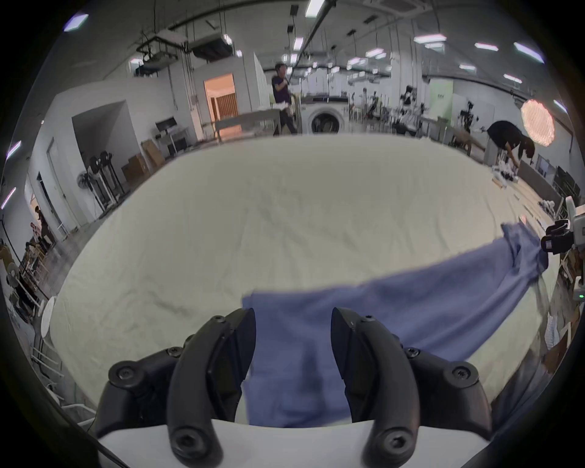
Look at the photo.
deeper object, the spot at (298, 363) vs the spot at (420, 240) ... The spot at (420, 240).
deeper object, the spot at (232, 210) vs the spot at (204, 275) ... The spot at (232, 210).
deeper object, the spot at (148, 307) vs the spot at (411, 133) ... The spot at (411, 133).
3D distance between the spot at (411, 133) and the spot at (298, 363) ... 5601 mm.
the spot at (369, 216) depth estimate ... 289 mm.
the spot at (204, 275) ↔ the spot at (420, 240) distance ... 342 mm.
the spot at (148, 307) → the spot at (369, 216) length ... 387 mm.
